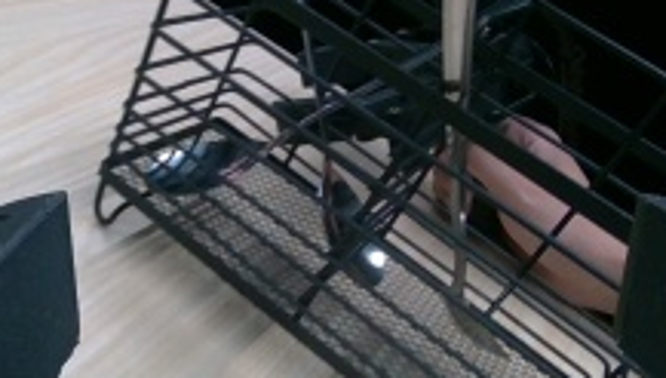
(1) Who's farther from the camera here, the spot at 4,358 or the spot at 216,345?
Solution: The spot at 216,345.
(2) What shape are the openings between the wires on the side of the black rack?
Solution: Long, narrow slots
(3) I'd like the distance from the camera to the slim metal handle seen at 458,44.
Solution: 173 millimetres.
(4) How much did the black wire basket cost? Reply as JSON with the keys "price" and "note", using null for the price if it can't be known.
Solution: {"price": null, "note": "The photo doesn't show what the basket cost."}
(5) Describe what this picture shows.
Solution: A black wire basket with a mesh bottom holds some metal utensils on a pale wood-look surface, with part of a person's hand behind it and dark gripper fingers at the edges of the view.
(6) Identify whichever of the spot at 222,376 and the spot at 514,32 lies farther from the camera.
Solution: The spot at 514,32.
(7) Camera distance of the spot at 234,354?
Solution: 254 millimetres.
